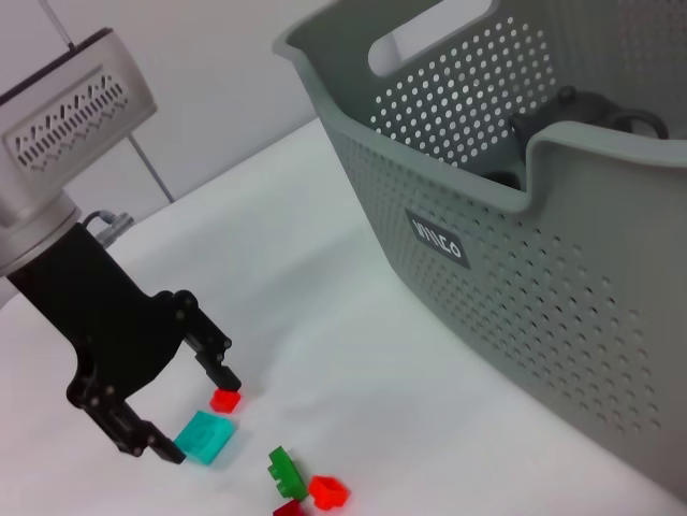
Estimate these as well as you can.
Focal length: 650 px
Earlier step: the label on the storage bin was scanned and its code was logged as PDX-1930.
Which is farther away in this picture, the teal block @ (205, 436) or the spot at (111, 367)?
teal block @ (205, 436)
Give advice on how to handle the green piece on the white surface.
Grip it gently across its narrow sides and avoid knocking the red pieces next to it.
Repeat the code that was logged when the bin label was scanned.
The logged bin code was PDX-1930.
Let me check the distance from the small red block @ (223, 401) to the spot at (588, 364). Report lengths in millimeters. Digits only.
260
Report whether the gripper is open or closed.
The gripper is open, with its two black fingers spread apart.
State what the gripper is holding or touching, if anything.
The gripper does not appear to be holding anything, though its fingers are near a teal block and a small red piece.
